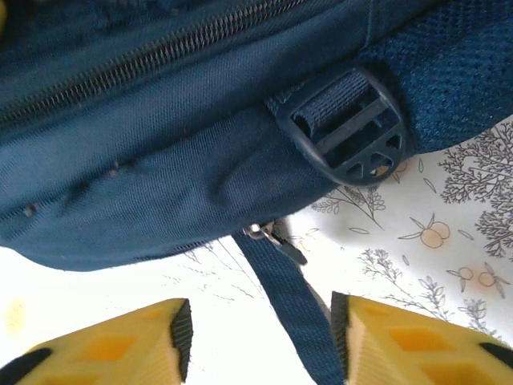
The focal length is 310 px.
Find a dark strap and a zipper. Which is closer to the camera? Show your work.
Dark strap: at (298, 310), depth ≈ 17.9 cm
Zipper: at (163, 52), depth ≈ 8.9 cm
Comparison: 8.9 < 17.9
Closer: zipper
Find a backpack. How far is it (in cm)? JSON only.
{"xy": [170, 126], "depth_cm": 9.8}
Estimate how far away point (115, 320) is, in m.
0.07
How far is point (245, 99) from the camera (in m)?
0.10
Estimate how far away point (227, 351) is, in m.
0.19
